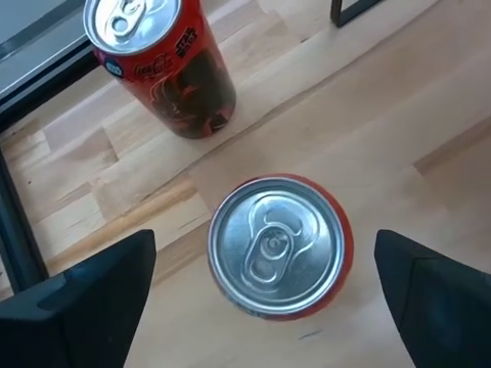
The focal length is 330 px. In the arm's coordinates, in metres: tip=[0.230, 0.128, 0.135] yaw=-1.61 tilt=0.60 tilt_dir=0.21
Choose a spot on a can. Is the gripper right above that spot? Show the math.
Can: at (150, 36)
Where the gripper would land: (268, 248)
Error right in the picture ~ -0.054 m
Error up in the picture ~ 0.104 m
Picture right, in the arm's axes = (cos(yaw), sin(yaw)) = (cos(-1.61), sin(-1.61)) = (-0.039, -0.999)
Picture up, in the arm's axes = (-sin(yaw), cos(yaw)) = (0.999, -0.039)
Move = error right * picture right + error up * picture up = -0.054 * (-0.039, -0.999) + 0.104 * (0.999, -0.039) = (0.106, 0.050) m
New position = tip + move = (0.230, 0.128) + (0.106, 0.050) = (0.336, 0.178) m
Length of the move = sqrt(0.106**2 + 0.050**2) = 0.117 m
Lined up (within 0.02 m)? 0.117 >= 0.02, so no
